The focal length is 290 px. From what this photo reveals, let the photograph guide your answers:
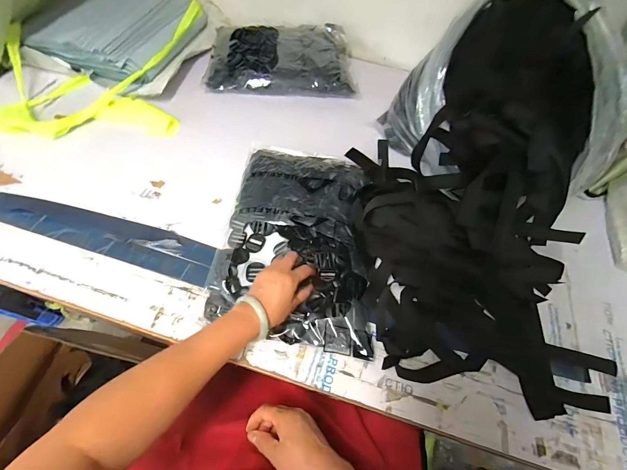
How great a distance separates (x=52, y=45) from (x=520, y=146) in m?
1.03

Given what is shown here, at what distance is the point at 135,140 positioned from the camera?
0.64 metres

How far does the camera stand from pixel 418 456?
1.375 ft

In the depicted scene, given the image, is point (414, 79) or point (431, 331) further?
point (414, 79)

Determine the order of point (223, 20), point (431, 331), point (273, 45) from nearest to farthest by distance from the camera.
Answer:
point (431, 331), point (273, 45), point (223, 20)

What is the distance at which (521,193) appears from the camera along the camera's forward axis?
0.47 meters

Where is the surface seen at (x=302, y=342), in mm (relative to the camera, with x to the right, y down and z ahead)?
(-17, 171, 460)

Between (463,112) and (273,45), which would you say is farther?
(273,45)

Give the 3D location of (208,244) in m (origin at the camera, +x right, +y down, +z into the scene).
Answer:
(-0.195, 0.018, 0.533)

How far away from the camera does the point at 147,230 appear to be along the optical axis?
53.5 centimetres

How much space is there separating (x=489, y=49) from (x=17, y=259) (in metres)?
0.89

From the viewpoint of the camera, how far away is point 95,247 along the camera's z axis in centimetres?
51.9

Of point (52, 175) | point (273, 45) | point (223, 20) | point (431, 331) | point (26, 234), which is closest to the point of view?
point (431, 331)

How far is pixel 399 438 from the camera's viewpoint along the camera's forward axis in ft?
1.43

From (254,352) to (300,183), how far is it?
0.32 metres

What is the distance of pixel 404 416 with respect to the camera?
0.42 meters

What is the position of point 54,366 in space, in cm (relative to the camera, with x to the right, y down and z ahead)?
(-79.2, 40.2, 87.9)

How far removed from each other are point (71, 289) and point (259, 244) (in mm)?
315

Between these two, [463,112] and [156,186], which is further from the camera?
[156,186]

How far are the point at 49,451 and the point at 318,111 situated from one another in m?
0.74

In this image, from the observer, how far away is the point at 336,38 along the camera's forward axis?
2.575 feet

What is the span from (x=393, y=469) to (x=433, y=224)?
1.250ft

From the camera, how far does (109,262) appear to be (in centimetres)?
50.1
